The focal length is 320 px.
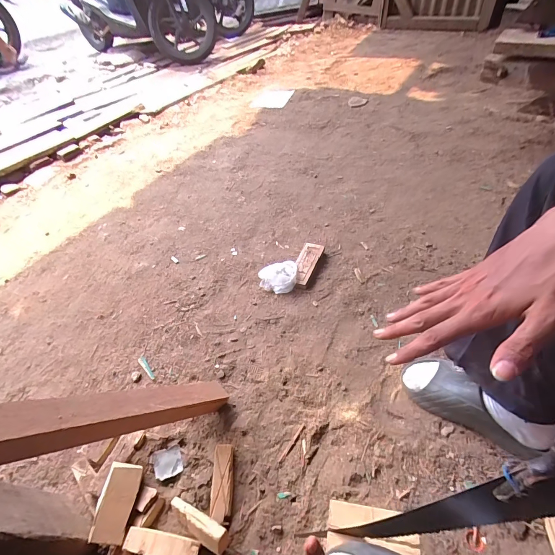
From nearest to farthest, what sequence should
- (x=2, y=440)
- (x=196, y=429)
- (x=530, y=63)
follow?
(x=2, y=440) → (x=196, y=429) → (x=530, y=63)

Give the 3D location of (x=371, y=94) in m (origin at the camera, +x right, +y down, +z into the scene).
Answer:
(0.448, -0.872, 1.510)

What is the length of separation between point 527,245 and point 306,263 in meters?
0.661

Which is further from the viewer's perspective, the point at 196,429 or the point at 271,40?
the point at 271,40

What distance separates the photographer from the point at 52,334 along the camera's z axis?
86.0 centimetres

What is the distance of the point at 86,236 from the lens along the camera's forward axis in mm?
1090

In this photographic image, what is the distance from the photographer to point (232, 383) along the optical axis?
75.1 cm

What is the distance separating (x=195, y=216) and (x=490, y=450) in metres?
1.034

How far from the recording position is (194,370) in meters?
0.768

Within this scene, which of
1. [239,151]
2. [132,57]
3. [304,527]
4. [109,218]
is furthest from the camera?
[132,57]

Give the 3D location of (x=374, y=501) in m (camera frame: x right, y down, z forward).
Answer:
(0.177, 0.408, 0.579)

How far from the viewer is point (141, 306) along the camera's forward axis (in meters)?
0.911

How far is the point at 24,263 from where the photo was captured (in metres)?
1.027

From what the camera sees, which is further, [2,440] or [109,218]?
[109,218]

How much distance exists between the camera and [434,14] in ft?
5.473

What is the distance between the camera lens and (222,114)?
1.639 meters

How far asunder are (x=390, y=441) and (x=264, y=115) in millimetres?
1508

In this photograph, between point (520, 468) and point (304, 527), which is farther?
point (304, 527)

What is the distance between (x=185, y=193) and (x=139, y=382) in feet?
2.405

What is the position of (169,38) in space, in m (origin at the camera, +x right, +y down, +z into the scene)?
(-0.749, -1.662, 2.210)

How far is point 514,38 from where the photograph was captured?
91.9 centimetres

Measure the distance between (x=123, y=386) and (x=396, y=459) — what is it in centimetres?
62.3

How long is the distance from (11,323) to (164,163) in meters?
0.800
